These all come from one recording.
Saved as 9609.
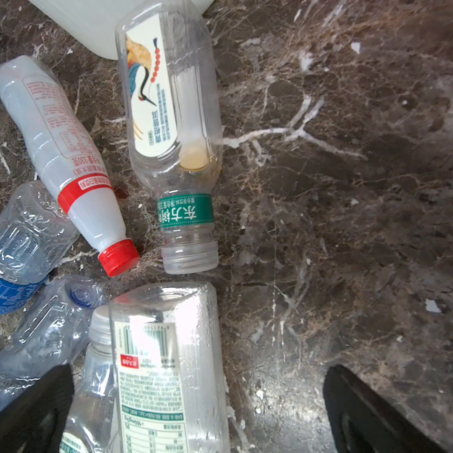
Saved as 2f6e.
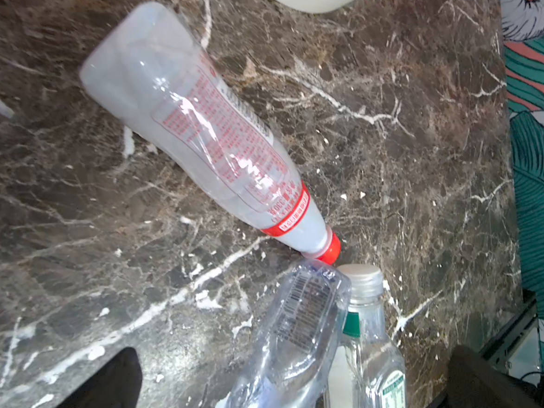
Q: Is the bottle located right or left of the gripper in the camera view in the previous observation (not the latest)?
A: left
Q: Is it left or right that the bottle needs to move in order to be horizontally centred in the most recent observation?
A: right
